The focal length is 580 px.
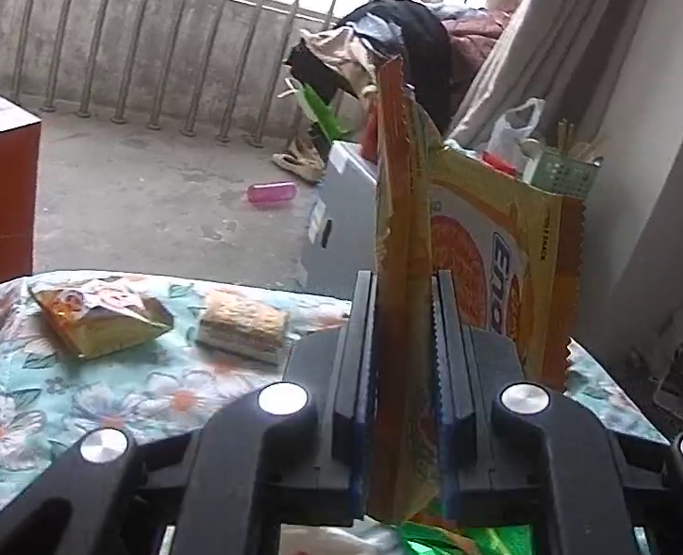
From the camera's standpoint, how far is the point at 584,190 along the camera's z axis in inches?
54.80

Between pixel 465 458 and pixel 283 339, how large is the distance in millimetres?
428

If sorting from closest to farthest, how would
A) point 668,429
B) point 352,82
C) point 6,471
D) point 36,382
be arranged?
1. point 6,471
2. point 36,382
3. point 668,429
4. point 352,82

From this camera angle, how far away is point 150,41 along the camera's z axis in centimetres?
203.7

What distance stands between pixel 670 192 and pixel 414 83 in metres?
0.760

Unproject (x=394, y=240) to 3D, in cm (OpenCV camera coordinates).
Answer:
(1.0, -0.7, 11.4)

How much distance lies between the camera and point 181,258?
4.981 ft

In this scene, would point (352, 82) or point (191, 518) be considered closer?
point (191, 518)

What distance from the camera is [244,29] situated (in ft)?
6.975

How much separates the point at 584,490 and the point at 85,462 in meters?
0.066

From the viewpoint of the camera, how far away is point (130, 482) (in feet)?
0.241

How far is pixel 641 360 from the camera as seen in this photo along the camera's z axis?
1.632 m

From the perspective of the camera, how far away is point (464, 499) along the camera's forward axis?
0.077 meters

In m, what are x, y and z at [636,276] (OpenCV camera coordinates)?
(0.796, 0.024, 1.449)

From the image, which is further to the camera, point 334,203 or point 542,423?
point 334,203

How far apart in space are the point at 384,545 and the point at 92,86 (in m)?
2.222

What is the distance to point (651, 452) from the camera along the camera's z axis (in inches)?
2.99

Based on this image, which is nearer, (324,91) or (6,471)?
(6,471)

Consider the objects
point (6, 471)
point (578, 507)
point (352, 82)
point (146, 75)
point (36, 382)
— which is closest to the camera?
point (578, 507)

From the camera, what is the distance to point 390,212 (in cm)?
11.4

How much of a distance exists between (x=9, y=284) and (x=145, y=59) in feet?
6.002

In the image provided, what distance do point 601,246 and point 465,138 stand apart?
0.482 metres

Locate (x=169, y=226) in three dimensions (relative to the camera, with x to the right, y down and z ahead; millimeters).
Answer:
(-500, -133, 1636)
